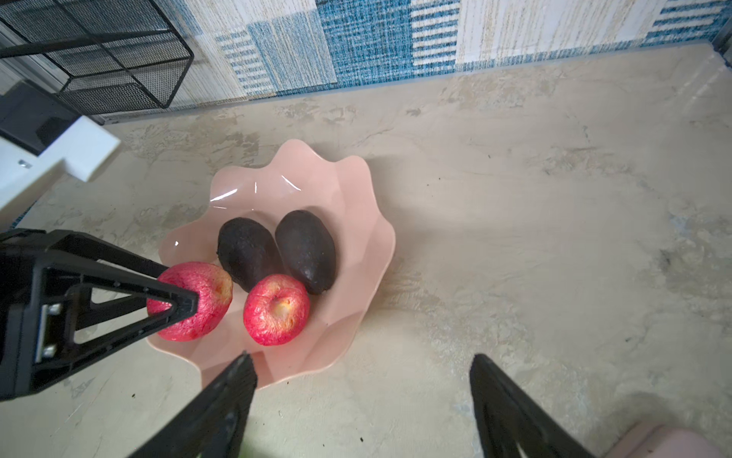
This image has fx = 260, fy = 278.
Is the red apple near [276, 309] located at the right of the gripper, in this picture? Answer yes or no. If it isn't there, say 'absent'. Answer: no
